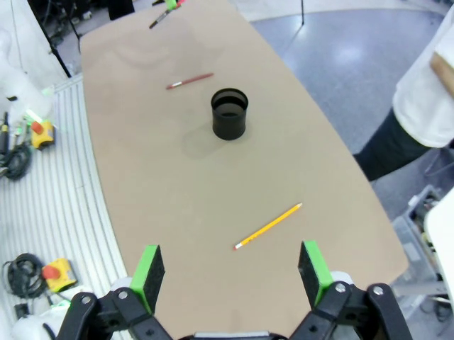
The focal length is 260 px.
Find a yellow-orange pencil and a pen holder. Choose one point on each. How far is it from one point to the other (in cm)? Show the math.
Yellow-orange pencil: pixel (296, 207), depth ≈ 55.5 cm
Pen holder: pixel (229, 102), depth ≈ 59.8 cm
Offset in the image plane ≈ 28.5 cm
Depth offset = 59.8 - 55.5 = 4.3 cm
Total distance = sqrt(offset in the image plane^2 + depth offset^2) = sqrt(28.5^2 + 4.3^2) = 28.8 cm
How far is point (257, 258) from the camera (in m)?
0.519
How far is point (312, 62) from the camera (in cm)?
200.2
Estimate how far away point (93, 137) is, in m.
0.631
